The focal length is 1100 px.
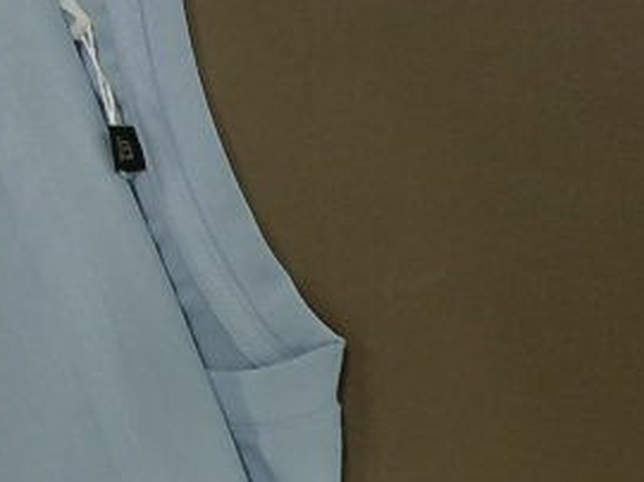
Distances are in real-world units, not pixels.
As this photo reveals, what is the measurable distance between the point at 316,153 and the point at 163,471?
0.106 metres

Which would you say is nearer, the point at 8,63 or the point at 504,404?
the point at 504,404

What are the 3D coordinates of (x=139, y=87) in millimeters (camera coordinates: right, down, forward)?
(-55, -46, 345)

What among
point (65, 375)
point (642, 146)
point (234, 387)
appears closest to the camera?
point (642, 146)

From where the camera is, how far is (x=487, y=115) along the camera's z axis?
0.997 feet

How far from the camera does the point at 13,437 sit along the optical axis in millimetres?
354

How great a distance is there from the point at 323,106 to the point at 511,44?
5.7 cm

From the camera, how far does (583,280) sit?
290 millimetres

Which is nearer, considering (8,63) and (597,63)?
(597,63)

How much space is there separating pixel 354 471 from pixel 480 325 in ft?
0.183

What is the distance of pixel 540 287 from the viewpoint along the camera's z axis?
0.295m

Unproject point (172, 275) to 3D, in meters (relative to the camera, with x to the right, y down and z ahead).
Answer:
(-0.045, 0.011, 0.335)

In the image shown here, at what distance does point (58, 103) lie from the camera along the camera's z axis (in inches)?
14.00

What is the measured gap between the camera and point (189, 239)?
33.3 cm

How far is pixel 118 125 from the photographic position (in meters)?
0.342

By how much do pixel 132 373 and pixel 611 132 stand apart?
6.22 inches

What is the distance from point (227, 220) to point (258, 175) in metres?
0.016

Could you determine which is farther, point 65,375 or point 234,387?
point 65,375

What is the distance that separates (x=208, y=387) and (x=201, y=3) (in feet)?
0.379

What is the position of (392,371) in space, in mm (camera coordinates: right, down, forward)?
(20, 37, 309)

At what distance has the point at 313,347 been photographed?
1.039 ft

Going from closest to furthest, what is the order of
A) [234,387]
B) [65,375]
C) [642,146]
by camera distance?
[642,146] → [234,387] → [65,375]

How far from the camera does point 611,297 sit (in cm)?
28.7
